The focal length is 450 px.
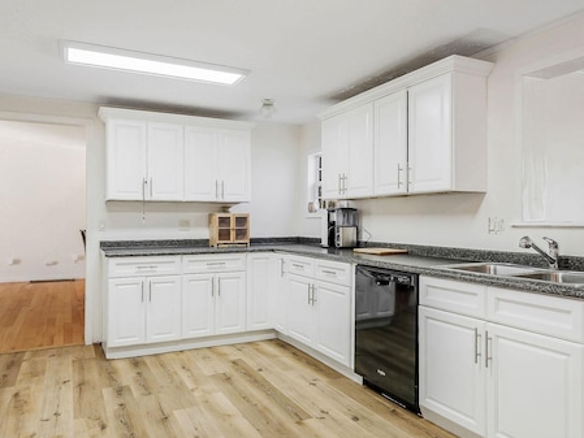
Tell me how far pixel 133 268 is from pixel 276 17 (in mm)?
2376

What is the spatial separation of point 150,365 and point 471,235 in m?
2.69

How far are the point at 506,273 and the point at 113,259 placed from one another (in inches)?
117

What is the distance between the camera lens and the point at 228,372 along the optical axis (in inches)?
137

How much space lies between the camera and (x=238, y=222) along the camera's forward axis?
15.3ft

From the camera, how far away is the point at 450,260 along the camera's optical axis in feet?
10.4

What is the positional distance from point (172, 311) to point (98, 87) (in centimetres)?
203

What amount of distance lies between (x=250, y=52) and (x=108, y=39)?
90cm

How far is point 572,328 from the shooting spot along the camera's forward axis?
1.89 meters

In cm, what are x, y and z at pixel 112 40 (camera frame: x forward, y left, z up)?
(280, 112, 111)

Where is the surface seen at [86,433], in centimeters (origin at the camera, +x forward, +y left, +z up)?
(246, 115, -120)

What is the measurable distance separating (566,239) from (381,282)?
1.08 meters

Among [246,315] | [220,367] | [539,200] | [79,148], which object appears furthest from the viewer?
[79,148]

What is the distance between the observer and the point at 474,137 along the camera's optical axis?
2.97 meters

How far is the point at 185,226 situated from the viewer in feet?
15.4

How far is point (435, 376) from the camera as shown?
256cm

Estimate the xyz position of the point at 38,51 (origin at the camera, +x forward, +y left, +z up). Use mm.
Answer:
(2962, 1683, 1112)

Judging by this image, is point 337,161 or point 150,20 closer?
point 150,20

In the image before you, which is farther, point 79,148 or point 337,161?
point 79,148

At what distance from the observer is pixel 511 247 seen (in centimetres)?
287

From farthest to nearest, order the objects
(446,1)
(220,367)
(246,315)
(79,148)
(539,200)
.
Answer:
(79,148), (246,315), (220,367), (539,200), (446,1)

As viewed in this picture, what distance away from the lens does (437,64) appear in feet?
9.64

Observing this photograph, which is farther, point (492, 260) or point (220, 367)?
point (220, 367)
